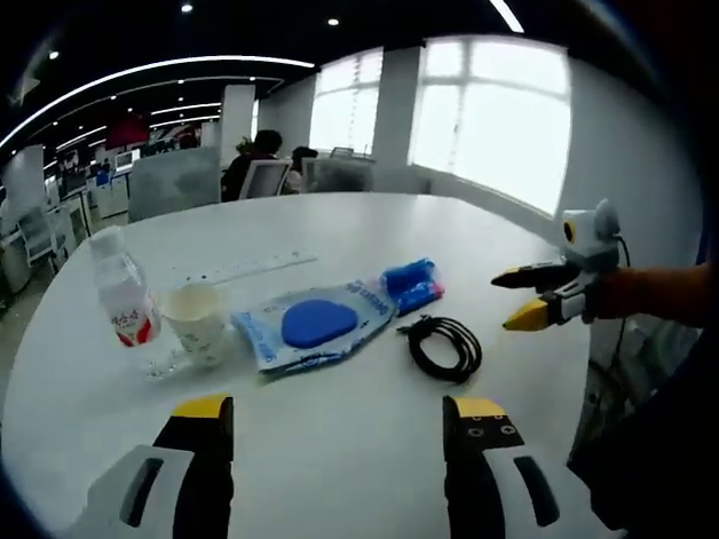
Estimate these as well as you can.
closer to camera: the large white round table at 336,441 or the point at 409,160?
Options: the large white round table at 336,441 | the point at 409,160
the large white round table at 336,441
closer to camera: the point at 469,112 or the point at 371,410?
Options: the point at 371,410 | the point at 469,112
the point at 371,410
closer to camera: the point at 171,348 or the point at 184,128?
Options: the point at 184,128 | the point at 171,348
the point at 171,348
